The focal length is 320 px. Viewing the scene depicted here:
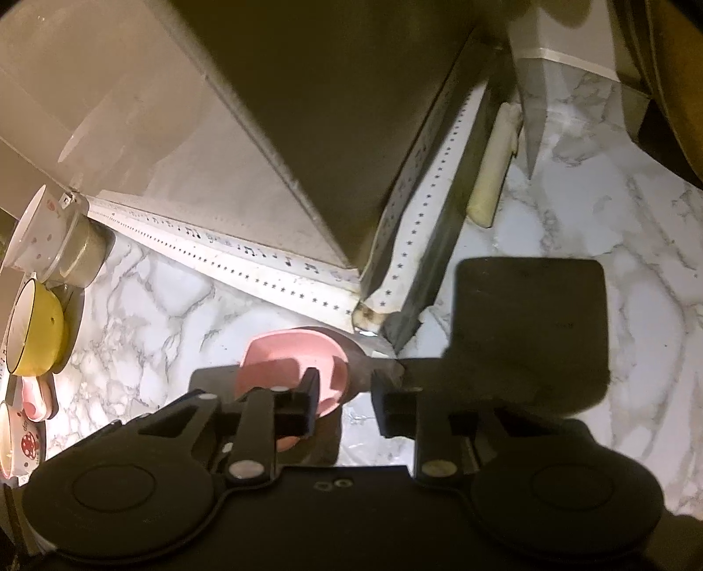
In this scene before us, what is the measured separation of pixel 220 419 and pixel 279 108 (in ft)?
0.270

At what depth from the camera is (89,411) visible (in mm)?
261

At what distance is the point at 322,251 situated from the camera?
122 millimetres

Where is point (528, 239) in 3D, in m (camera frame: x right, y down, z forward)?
(0.119, -0.038, 0.187)

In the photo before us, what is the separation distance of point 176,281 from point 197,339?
68 mm

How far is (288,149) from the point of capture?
7.6 centimetres

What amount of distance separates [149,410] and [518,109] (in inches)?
15.65

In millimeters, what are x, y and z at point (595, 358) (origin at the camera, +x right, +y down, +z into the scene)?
(146, 35, 148)

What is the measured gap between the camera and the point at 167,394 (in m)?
0.232

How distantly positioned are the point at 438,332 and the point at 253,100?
159mm

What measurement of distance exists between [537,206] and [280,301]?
18.0 centimetres

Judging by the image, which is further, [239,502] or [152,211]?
[152,211]

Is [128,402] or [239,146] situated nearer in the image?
[239,146]

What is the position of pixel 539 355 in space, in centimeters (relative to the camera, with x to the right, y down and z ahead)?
(11.1, 3.3, 16.1)

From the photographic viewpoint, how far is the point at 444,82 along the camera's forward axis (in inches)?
6.06

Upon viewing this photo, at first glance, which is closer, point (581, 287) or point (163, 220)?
point (581, 287)

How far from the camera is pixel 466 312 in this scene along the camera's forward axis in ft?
0.606

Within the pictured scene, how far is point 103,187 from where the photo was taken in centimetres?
20.2

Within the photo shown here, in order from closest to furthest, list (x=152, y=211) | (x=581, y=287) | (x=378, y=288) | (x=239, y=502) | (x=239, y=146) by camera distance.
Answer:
(x=239, y=502)
(x=239, y=146)
(x=378, y=288)
(x=581, y=287)
(x=152, y=211)

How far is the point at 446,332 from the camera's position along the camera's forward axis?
184mm

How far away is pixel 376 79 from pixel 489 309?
0.459 ft

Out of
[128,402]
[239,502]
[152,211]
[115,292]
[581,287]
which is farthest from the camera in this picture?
[115,292]

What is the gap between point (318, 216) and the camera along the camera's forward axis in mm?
98
